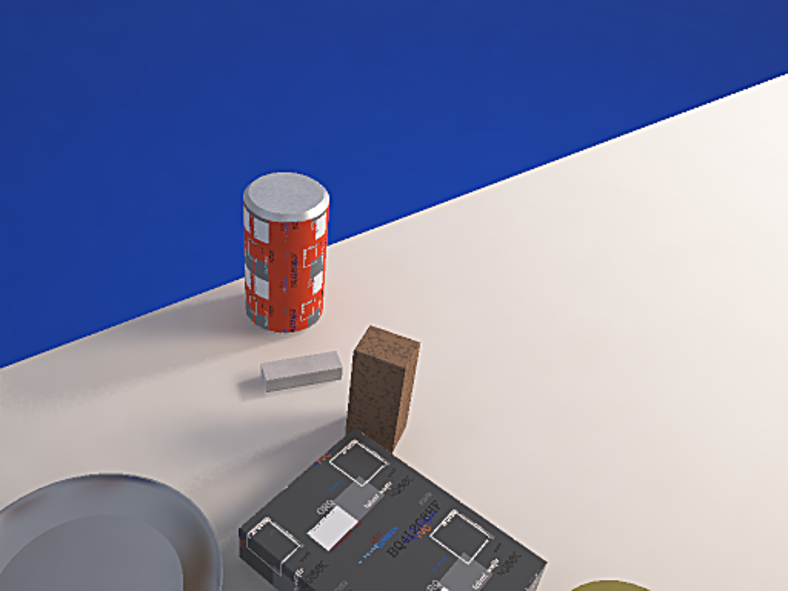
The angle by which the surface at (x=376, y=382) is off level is 90°.
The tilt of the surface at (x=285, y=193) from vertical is 90°.
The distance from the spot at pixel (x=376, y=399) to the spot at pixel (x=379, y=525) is 9.2 cm.
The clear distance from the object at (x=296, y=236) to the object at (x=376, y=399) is 9.5 cm.
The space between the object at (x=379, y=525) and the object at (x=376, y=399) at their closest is 1.5 cm.
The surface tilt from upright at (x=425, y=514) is 90°.
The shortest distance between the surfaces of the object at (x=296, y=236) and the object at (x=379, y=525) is 13.3 cm.
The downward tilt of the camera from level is 40°.
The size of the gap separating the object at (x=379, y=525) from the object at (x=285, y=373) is 7.6 cm.
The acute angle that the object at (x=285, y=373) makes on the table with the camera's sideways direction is 19°.
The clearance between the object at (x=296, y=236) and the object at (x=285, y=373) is 3.8 cm.
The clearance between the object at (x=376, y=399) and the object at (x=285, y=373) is 3.5 cm.
